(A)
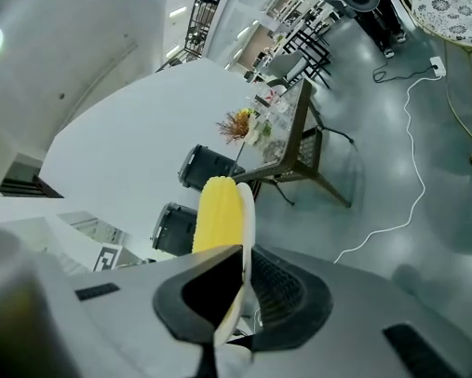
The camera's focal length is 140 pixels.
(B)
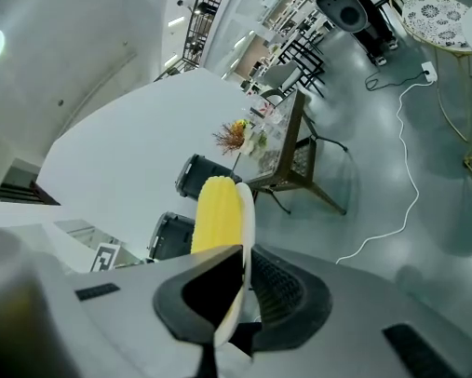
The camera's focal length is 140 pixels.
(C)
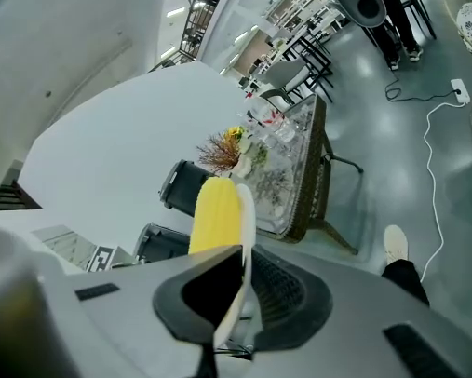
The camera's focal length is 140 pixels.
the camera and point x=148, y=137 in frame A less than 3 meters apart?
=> Yes.
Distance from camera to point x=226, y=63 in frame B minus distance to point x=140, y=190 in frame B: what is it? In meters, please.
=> by 2.39 meters
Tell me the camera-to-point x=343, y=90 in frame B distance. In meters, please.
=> Somewhere near 1.09 meters.
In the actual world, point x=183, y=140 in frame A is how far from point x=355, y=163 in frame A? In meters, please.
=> Looks like 2.31 meters.
